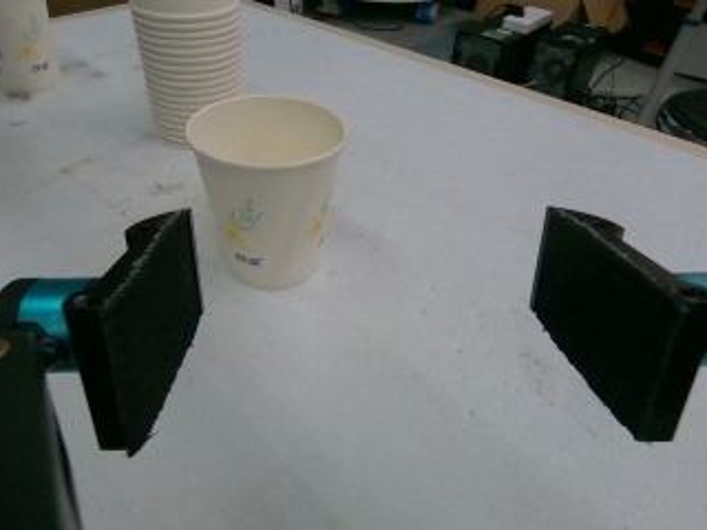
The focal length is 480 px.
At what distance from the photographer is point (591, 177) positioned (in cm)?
36.1

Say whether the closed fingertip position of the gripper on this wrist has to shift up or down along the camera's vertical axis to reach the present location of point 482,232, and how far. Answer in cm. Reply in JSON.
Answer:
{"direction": "up", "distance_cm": 2.8}

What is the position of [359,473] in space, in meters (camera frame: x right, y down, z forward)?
(0.002, 0.081, 0.185)

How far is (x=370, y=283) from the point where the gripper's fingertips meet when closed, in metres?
0.150

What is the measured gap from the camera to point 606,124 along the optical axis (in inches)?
16.91

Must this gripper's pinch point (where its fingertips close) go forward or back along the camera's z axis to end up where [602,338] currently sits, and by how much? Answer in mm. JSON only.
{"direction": "back", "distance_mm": 18}

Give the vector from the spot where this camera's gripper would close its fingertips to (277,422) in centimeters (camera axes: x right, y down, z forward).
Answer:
(-3.5, 5.7, 8.5)

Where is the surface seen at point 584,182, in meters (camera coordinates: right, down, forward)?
(0.167, -0.060, 0.356)

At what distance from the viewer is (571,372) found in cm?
22.9

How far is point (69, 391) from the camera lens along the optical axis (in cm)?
19.9

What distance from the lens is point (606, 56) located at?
2.208m

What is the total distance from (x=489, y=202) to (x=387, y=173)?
0.073m

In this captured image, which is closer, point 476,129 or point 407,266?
point 407,266

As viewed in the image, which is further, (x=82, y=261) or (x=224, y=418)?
(x=82, y=261)

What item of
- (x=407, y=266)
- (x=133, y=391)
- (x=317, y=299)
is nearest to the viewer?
(x=133, y=391)

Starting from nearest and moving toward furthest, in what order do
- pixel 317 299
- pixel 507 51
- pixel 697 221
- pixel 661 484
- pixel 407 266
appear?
1. pixel 661 484
2. pixel 317 299
3. pixel 407 266
4. pixel 697 221
5. pixel 507 51

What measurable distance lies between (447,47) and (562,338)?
2.778 metres

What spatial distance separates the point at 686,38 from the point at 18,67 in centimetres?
171.9

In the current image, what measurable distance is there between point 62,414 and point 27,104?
0.321m

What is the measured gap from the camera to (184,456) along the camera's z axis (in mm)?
184

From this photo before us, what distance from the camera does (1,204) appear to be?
0.948 feet

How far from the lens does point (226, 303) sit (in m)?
0.244

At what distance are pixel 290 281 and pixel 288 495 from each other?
0.358 feet

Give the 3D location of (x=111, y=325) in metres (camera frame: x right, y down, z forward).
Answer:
(-0.036, 0.009, 0.070)

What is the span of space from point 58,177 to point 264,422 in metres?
0.237

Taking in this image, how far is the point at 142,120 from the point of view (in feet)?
1.251

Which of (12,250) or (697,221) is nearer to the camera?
(12,250)
